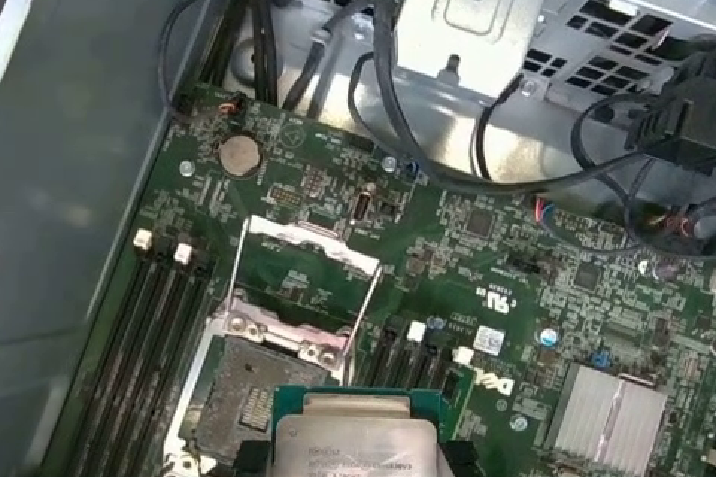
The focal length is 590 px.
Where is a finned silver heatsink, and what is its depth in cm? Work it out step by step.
Location: (609, 415)
Edge pixels: (559, 404), (656, 436)
Span in the image = √((656 - 559)² + (436 - 404)²) = 102 px
Physical span ≈ 4.7 cm
Depth = focal length · physical span / span in the image = 590 · 4.7 / 102 = 27.2 cm
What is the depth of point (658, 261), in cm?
29.0
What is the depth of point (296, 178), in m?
0.30
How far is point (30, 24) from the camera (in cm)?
15.4
